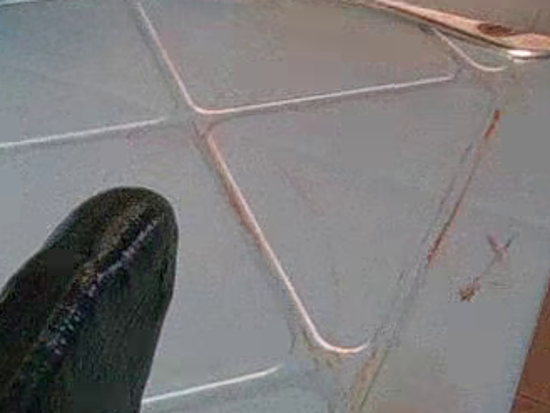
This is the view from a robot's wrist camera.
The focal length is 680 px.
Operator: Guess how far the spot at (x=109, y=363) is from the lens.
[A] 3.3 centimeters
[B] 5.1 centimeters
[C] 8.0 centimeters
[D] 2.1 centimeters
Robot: C
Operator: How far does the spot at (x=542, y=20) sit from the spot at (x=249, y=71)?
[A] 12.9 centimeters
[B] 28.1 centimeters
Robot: A
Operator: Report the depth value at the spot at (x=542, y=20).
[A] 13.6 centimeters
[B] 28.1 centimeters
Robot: B
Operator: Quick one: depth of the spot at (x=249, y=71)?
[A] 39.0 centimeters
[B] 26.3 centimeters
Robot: B
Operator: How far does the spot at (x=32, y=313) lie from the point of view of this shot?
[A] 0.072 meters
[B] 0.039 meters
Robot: A
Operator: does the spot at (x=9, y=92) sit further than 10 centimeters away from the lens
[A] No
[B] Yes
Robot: B
